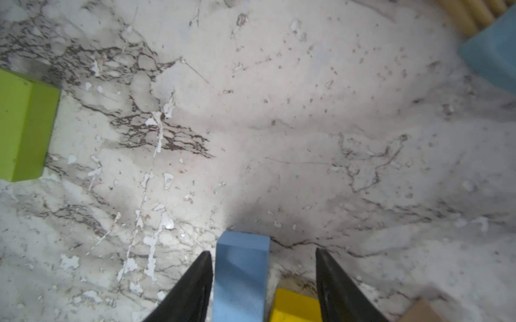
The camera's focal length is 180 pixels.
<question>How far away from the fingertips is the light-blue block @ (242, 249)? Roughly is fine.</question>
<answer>Roughly 1 centimeter.</answer>
